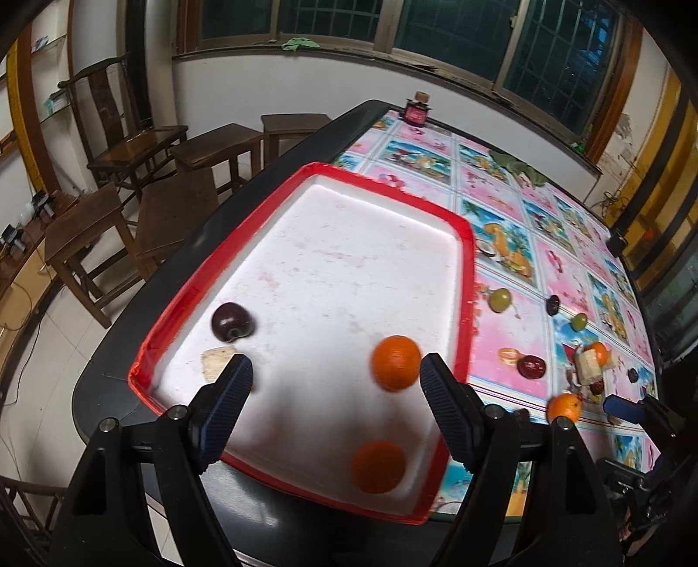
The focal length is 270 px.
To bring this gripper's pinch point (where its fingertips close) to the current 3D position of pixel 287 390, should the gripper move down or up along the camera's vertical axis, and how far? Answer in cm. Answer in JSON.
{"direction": "down", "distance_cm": 3.5}

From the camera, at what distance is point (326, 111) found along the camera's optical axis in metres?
1.271

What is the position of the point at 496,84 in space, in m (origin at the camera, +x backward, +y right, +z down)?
(-0.906, 0.833, -1.043)

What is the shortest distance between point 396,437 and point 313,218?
22.1cm

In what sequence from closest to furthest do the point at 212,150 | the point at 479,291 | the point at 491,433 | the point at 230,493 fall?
the point at 491,433
the point at 230,493
the point at 479,291
the point at 212,150

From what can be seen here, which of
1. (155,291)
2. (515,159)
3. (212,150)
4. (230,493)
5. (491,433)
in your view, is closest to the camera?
(491,433)

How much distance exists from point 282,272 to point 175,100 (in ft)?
6.709

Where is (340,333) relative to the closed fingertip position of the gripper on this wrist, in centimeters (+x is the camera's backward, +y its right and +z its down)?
(-7.1, 0.4, 0.1)

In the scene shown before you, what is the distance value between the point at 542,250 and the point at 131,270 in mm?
1506

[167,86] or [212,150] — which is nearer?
[212,150]

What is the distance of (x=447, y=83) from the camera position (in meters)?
0.955

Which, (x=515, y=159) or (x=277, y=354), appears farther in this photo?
(x=515, y=159)

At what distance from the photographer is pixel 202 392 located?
81mm

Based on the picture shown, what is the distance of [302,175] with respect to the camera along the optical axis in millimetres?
288

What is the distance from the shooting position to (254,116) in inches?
54.61

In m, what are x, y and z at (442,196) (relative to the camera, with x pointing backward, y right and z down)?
(-0.358, 0.156, -0.131)

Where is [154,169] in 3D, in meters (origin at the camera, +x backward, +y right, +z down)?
(-0.961, -0.847, -0.546)

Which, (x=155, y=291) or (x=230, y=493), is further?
(x=155, y=291)

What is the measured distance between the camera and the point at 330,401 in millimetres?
170

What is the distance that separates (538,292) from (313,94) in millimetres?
1468

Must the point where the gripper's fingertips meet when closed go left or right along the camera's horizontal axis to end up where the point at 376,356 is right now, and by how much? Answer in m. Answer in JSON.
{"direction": "right", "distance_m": 0.027}

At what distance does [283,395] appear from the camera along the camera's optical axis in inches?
6.59

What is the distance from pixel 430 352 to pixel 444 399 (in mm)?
125

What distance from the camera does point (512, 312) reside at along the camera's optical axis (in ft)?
0.808

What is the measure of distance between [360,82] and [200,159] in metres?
0.895

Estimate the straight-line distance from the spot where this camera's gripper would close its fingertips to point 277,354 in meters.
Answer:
0.069

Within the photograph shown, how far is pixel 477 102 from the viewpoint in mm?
968
